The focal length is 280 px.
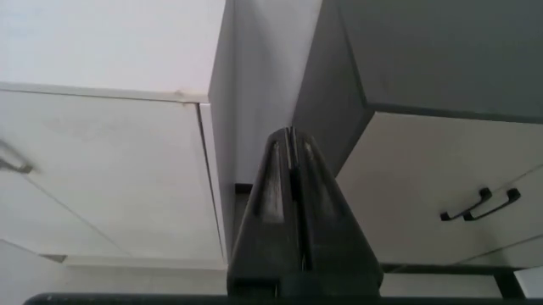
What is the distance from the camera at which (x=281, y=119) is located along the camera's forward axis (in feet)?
2.601

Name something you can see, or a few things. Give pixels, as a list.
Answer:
- white cabinet (102, 152)
